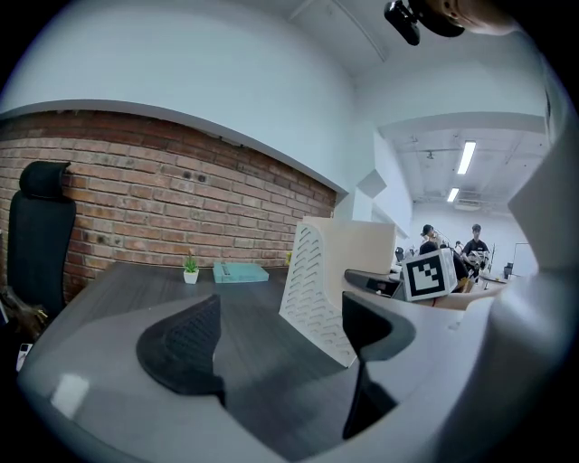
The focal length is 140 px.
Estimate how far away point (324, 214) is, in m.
1.149
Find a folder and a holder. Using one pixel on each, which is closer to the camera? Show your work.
Folder: at (241, 270), depth ≈ 62.5 cm
Holder: at (317, 280), depth ≈ 31.9 cm
Comparison: 31.9 < 62.5
Closer to the camera: holder
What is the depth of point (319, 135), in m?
0.830
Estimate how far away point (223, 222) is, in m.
0.664
